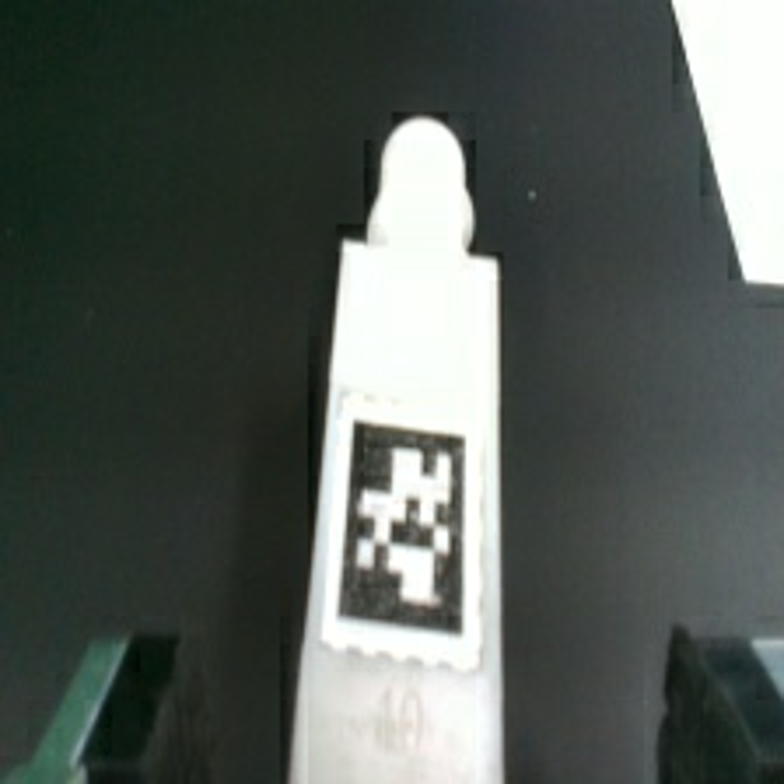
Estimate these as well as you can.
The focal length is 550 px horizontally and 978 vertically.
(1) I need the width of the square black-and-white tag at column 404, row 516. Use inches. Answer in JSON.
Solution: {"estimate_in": 1.0}
